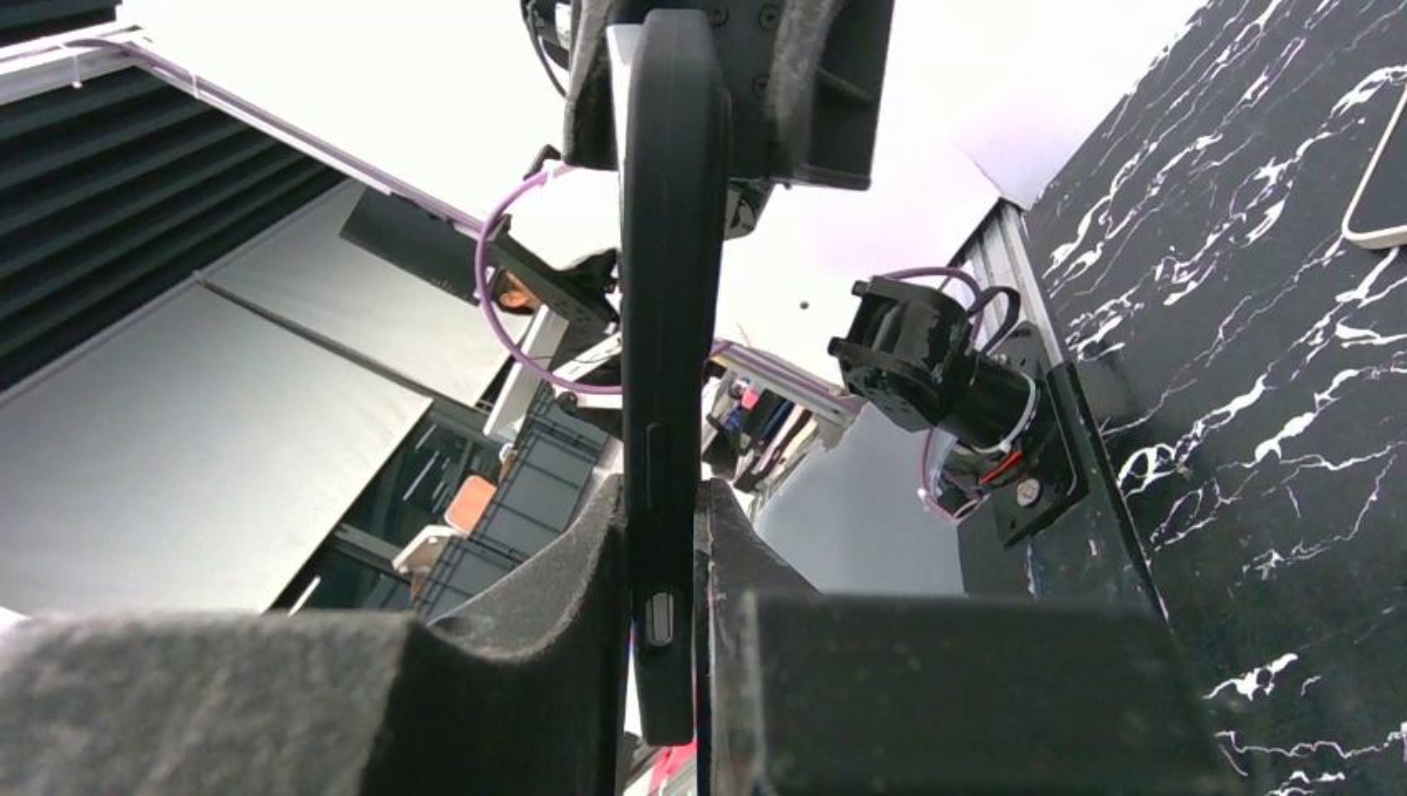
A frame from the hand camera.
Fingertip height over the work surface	26.0 centimetres
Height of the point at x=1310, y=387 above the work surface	0.0 centimetres
